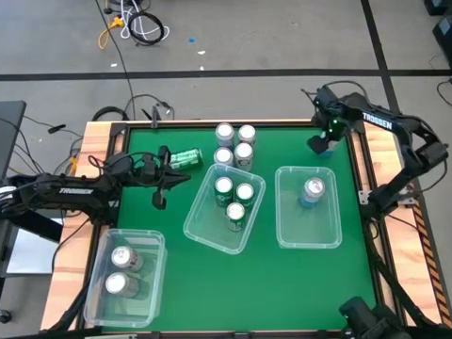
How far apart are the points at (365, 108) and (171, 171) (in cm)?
56.5
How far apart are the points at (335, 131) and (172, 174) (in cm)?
52.4
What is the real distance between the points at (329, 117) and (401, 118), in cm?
28.7
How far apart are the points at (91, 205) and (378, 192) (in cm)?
85.3
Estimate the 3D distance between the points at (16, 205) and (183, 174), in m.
0.41
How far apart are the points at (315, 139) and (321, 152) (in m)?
0.04
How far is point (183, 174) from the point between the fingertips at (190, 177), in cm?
2.4
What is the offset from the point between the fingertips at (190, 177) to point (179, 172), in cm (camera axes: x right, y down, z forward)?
-3.3, -1.4, -0.3
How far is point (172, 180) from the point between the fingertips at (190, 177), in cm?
5.3
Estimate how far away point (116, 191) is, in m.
0.86
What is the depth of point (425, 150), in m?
0.69
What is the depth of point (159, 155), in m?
0.89
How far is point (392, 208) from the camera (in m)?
0.95
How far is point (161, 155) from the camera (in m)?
0.89
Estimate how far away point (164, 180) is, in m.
0.86
